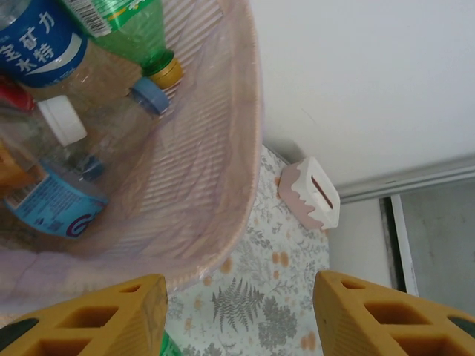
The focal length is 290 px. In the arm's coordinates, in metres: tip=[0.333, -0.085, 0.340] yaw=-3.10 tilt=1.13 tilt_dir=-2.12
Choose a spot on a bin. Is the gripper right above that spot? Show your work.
Bin: pixel (223, 186)
Where the gripper would land: (179, 290)
Offset right in the picture ≈ 0.042 m
Offset up in the picture ≈ 0.059 m
Picture right, in the arm's axes = (cos(yaw), sin(yaw)) = (cos(-3.10), sin(-3.10)) = (-0.999, -0.042)
Picture up, in the arm's axes = (-sin(yaw), cos(yaw)) = (0.042, -0.999)
Move = offset right * picture right + offset up * picture up = 0.042 * (-0.999, -0.042) + 0.059 * (0.042, -0.999) = (-0.039, -0.061) m
New position = tip + move = (0.333, -0.085) + (-0.039, -0.061) = (0.294, -0.146) m
Distance to move = sqrt((-0.039)^2 + (-0.061)^2) = 0.072 m
Lined up (within 0.02 m)? 0.072 >= 0.02, so no
